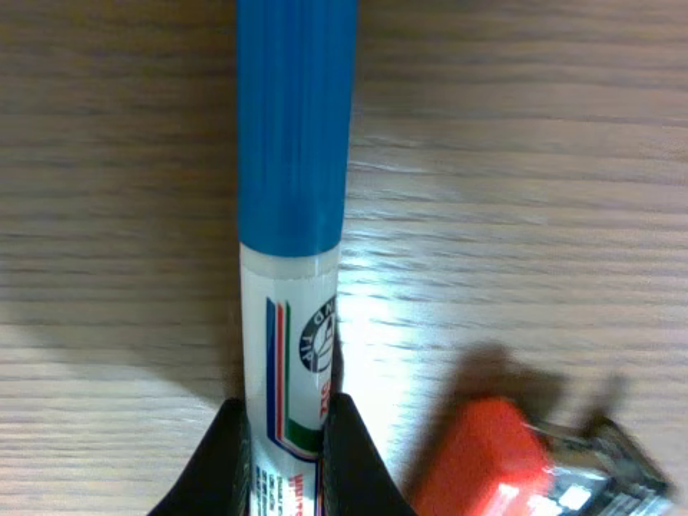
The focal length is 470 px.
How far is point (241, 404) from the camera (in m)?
0.089
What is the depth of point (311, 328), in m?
0.068
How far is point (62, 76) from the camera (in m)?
0.065
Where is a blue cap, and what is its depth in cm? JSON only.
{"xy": [295, 33], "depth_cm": 5.2}
